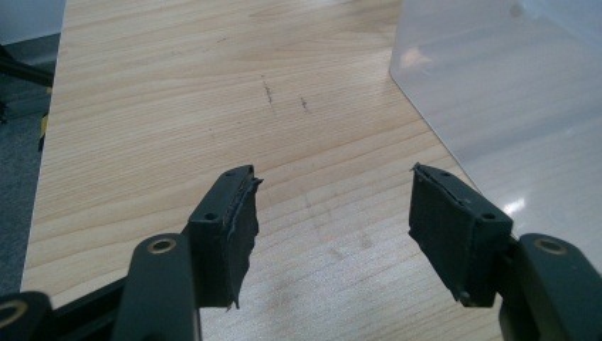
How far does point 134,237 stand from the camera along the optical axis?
0.162 metres

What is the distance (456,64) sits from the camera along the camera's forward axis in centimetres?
15.8

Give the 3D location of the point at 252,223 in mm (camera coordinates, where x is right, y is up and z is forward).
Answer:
(-15, -17, 94)

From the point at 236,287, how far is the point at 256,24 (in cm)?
24.0

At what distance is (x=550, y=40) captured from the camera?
0.109 metres

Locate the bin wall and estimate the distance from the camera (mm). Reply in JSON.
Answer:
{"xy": [511, 91], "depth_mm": 134}

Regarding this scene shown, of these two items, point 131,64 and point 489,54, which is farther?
point 131,64

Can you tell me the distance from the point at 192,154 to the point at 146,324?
153mm

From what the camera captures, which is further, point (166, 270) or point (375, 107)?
point (375, 107)

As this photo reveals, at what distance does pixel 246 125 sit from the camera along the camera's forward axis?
20.0 cm

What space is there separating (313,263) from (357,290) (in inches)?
0.94

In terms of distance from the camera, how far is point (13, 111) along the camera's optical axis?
42.39 inches

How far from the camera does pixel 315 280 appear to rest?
5.73 inches

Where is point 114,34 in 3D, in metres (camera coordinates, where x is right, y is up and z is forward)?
(-0.162, 0.117, 0.264)

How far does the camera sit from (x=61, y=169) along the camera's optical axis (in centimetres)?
18.8

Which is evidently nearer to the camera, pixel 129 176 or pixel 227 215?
pixel 227 215

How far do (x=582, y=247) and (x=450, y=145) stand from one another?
7.8 cm

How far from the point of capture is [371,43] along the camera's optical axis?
24.1cm
